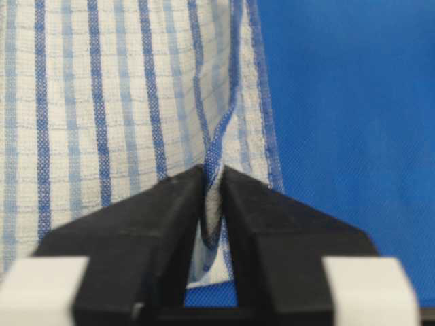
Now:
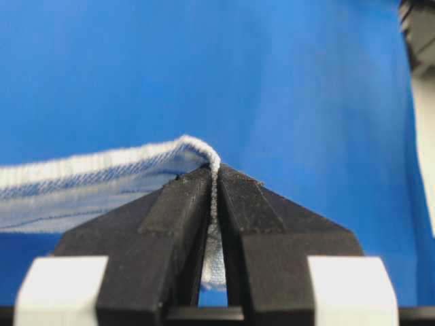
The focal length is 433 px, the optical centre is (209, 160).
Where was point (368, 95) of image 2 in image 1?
out of view
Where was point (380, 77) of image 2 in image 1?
out of view
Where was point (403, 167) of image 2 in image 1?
out of view
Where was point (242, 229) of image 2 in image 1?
on the gripper
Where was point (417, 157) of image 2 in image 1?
out of view
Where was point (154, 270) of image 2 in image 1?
on the gripper
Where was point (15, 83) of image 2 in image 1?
out of view
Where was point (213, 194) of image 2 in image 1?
moved
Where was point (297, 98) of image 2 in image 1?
out of view
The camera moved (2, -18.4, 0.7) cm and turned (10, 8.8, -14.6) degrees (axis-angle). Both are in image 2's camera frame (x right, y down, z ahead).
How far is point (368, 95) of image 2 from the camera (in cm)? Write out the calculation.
Same point in image 1: out of view, so can't triangulate
Estimated depth ≈ 42.7 cm
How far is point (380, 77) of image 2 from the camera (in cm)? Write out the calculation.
Same point in image 1: out of view, so can't triangulate
Estimated depth ≈ 44.4 cm
